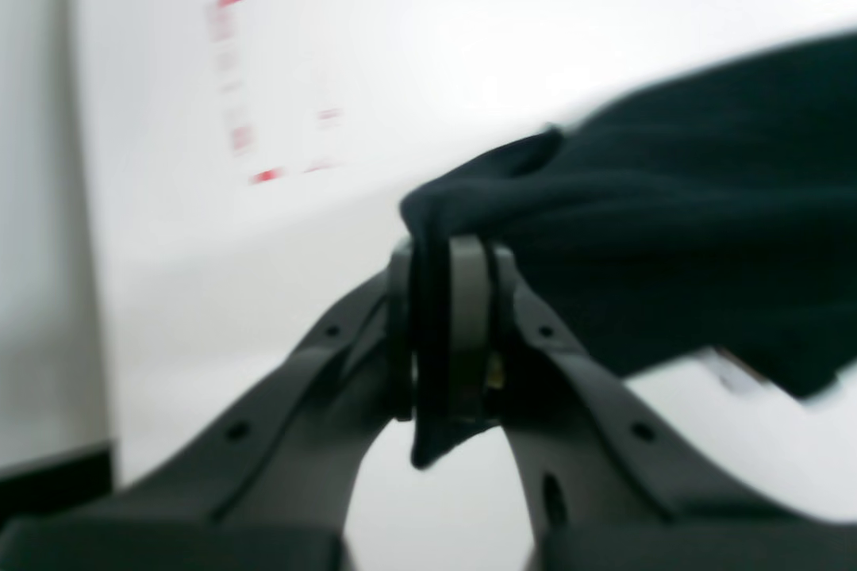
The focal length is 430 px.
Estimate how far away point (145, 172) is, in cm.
37.2
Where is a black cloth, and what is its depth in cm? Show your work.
Position in the image: (707, 169)
Edge pixels: (663, 83), (737, 356)
Apparent size = √((737 − 663)² + (356 − 83)²) = 283 px
Real size ≈ 16.2 cm
Distance = focal length × real size ÷ apparent size = 430 × 16.2 ÷ 283 = 24.6 cm
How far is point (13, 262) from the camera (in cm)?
40.1
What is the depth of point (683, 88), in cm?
24.5
